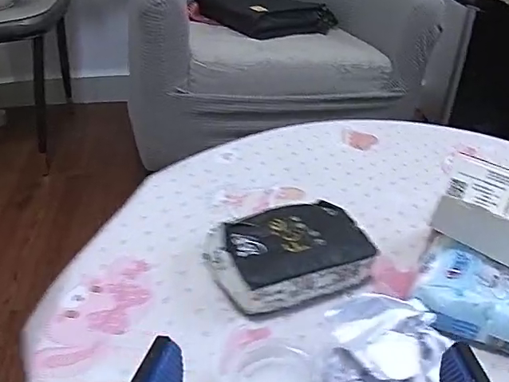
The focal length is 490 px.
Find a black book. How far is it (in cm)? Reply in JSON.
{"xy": [291, 255], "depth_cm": 22.5}
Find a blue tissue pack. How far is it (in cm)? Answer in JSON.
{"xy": [486, 303], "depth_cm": 21.8}
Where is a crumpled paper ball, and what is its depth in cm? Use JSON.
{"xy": [382, 378], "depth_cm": 15.7}
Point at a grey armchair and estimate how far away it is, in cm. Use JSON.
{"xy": [285, 67], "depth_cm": 100.6}
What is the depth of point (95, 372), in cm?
18.5
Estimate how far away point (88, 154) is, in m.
1.290
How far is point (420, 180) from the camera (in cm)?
34.5
